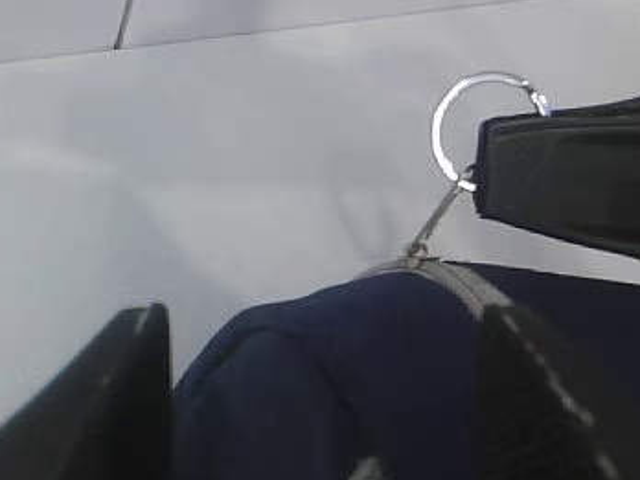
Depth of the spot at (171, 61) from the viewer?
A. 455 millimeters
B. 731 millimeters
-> A
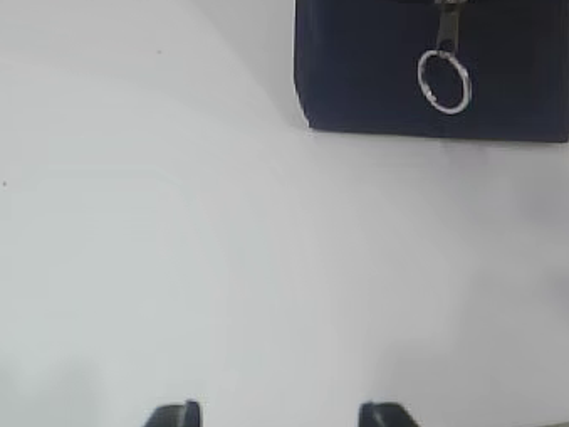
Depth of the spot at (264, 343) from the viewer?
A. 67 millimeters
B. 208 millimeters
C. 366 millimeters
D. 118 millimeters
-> C
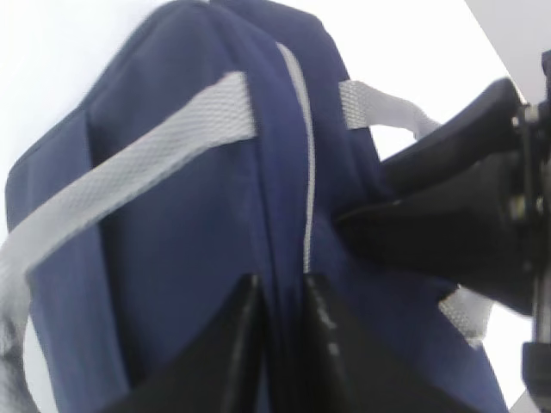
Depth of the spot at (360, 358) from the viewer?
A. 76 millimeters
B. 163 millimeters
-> A
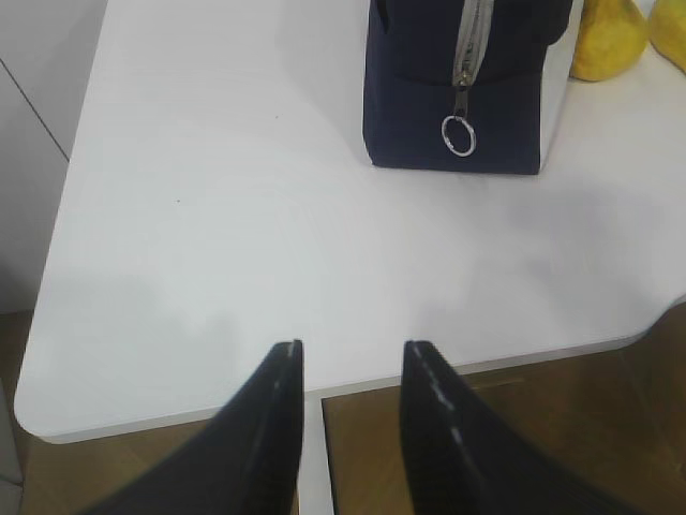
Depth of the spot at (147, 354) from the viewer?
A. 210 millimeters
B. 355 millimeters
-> B
